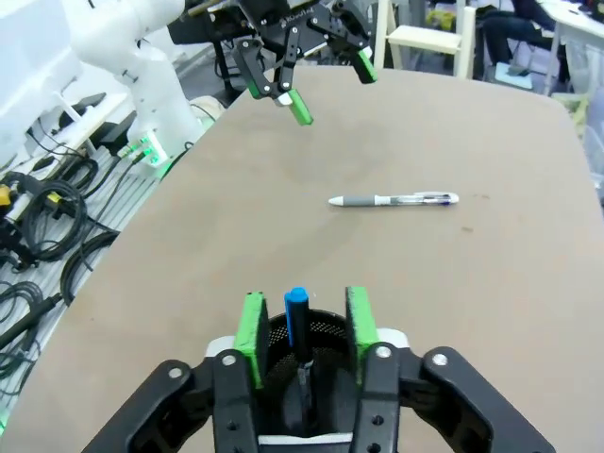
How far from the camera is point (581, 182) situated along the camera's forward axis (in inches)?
13.06

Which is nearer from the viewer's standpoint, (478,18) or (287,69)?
(287,69)

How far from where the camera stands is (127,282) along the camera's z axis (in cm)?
35.0

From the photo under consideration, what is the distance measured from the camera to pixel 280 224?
1.209ft

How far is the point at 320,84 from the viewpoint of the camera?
1.869 ft

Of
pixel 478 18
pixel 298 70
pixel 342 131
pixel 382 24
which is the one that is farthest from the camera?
pixel 478 18

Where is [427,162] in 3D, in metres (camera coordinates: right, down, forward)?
(0.152, -0.087, 0.395)

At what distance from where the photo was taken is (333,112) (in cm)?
49.9

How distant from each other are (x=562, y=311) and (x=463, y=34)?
4.052ft

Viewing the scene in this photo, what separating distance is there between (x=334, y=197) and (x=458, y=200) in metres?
0.138

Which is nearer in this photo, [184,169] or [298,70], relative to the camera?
[184,169]

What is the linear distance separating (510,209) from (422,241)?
0.115 metres

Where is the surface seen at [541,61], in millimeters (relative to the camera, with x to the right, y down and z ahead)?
(1676, -1212, 1769)

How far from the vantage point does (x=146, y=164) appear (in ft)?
2.351

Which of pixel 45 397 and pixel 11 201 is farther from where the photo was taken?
pixel 11 201

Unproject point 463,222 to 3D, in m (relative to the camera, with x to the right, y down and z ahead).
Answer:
(0.167, -0.012, 0.330)

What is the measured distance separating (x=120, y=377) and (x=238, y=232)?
19.8 centimetres

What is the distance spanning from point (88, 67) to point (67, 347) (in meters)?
1.064

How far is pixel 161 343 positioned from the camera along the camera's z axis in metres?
0.296

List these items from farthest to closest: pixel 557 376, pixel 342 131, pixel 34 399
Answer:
pixel 342 131 > pixel 34 399 > pixel 557 376

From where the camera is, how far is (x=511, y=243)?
30.3 centimetres

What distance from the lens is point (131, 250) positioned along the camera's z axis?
381 millimetres

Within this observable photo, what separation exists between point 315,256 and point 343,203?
0.231 feet
